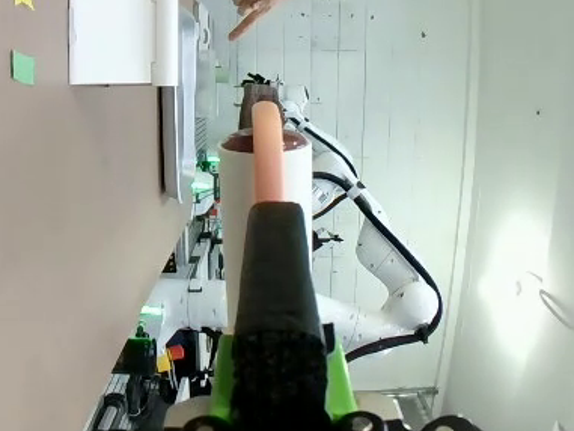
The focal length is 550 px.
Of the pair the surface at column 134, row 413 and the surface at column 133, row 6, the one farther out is the surface at column 134, row 413.
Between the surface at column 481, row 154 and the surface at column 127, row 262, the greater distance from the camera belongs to the surface at column 481, row 154.
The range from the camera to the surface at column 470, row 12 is 380cm.
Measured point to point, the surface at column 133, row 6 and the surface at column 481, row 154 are 367cm apart.
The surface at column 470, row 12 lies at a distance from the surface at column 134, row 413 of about 370cm.
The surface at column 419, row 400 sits 448cm from the camera.
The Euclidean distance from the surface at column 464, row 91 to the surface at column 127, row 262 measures 373cm.
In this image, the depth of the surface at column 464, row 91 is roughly 393cm.
